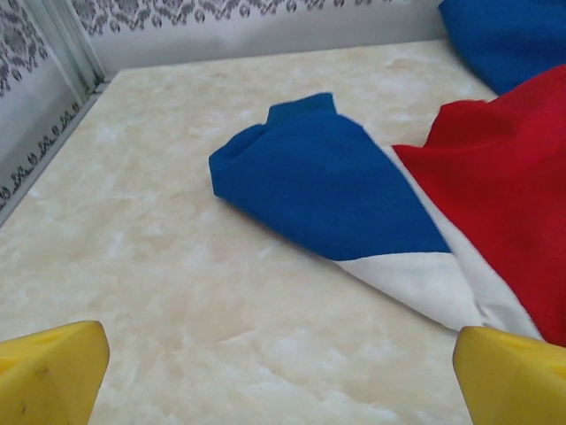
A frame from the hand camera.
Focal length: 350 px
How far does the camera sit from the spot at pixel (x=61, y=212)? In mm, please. ~299 mm
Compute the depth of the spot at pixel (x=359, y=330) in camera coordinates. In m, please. ~0.196 m
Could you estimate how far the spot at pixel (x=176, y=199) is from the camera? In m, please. ~0.291 m
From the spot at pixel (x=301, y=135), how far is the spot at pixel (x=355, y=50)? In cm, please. ~23.1 cm
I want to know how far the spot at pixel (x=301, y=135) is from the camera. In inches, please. ~10.4 in
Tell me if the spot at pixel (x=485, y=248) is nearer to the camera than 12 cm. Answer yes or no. no
